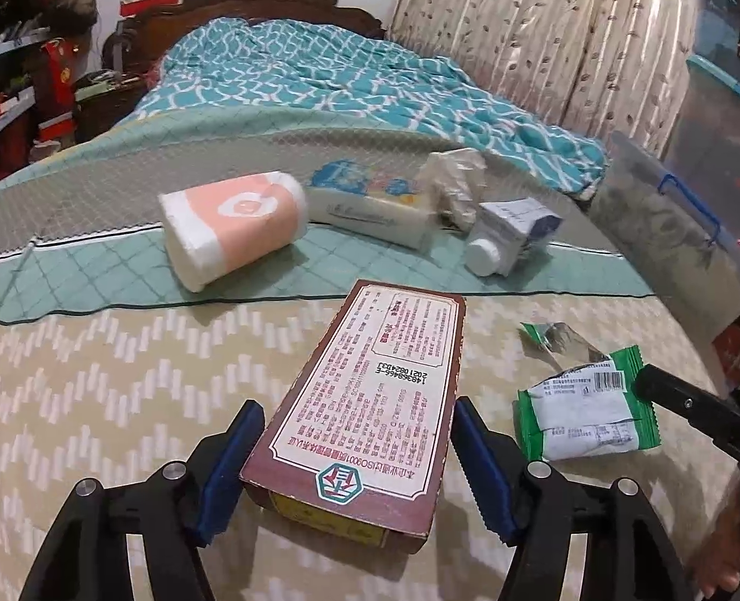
(1) Relative to the camera, is the spot at pixel (x=542, y=291) nearer than the spot at pixel (x=442, y=81)?
[A] Yes [B] No
Solution: A
(2) If you stretched a string from the spot at pixel (x=442, y=587) straight to the spot at pixel (x=442, y=81), how long would it be?
[A] 949.7cm [B] 154.9cm [C] 283.4cm [D] 518.8cm
Solution: B
(3) What is the depth value of the spot at pixel (x=331, y=364)?
[A] 49.1cm [B] 24.1cm [C] 11.8cm [D] 99.9cm
Solution: C
